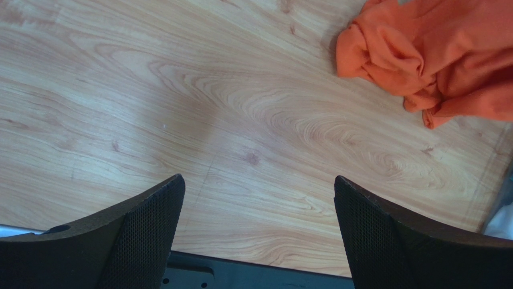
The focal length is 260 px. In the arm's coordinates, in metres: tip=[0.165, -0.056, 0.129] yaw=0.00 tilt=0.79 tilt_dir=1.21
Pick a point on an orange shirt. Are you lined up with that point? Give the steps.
Orange shirt: at (433, 55)
Spot straight below the gripper: (218, 148)
Gap right in the picture ≈ 0.244 m
Gap up in the picture ≈ 0.104 m
Picture right, in the arm's axes = (cos(yaw), sin(yaw)) = (cos(0.00), sin(0.00)) = (1.000, 0.000)
Picture up, in the arm's axes = (-sin(yaw), cos(yaw)) = (0.000, 1.000)
Move = gap right × picture right + gap up × picture up = 0.244 × (1.000, 0.000) + 0.104 × (0.000, 1.000) = (0.244, 0.104) m
Target = tip + move = (0.165, -0.056) + (0.244, 0.104) = (0.409, 0.048) m
Length of the move = √(0.244² + 0.104²) = 0.265 m
Lined up (within 0.02 m)? 0.265 ≥ 0.02, so no
